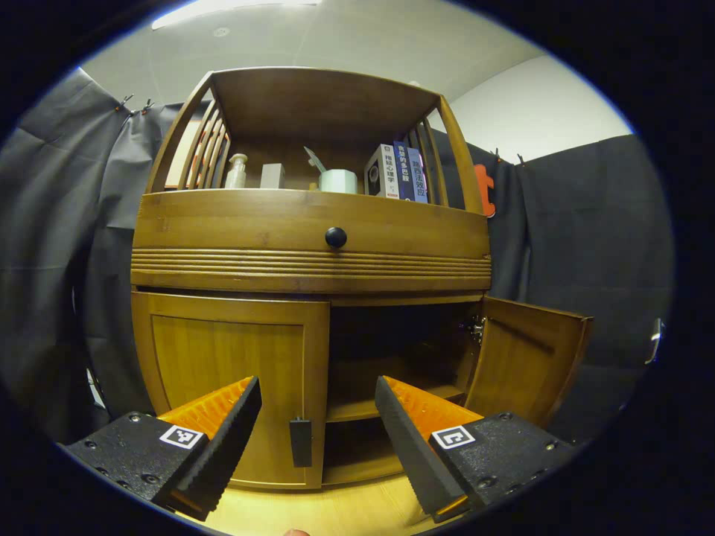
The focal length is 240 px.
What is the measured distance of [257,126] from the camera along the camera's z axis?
0.539m

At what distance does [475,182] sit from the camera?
40.0 centimetres

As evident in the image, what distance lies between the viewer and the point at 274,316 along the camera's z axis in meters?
0.268

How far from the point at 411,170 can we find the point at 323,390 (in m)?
0.566

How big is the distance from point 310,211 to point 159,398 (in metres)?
0.396

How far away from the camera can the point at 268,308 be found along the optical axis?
266 mm

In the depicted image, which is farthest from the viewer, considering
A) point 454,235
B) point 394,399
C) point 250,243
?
point 454,235

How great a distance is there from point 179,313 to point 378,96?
0.675 m

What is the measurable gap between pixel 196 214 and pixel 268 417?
1.108ft

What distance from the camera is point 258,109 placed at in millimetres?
469

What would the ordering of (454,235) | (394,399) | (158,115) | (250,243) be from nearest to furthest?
(394,399)
(250,243)
(454,235)
(158,115)

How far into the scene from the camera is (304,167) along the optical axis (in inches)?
24.66

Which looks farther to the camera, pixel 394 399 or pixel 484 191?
pixel 484 191

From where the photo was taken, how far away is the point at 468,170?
16.08 inches

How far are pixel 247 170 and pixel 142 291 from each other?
50.6 centimetres

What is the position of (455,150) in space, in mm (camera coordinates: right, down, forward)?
(227, -288, 437)

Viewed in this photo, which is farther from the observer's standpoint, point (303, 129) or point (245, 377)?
point (303, 129)

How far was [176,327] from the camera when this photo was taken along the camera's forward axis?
23.3 centimetres

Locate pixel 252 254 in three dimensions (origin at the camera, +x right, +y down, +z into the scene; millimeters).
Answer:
(-122, -18, 258)

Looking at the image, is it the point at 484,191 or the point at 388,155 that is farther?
the point at 484,191

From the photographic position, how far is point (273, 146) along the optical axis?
60.5 centimetres

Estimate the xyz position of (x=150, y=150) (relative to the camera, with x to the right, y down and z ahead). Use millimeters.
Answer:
(-660, -456, 469)

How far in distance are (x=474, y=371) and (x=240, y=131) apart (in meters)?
0.897
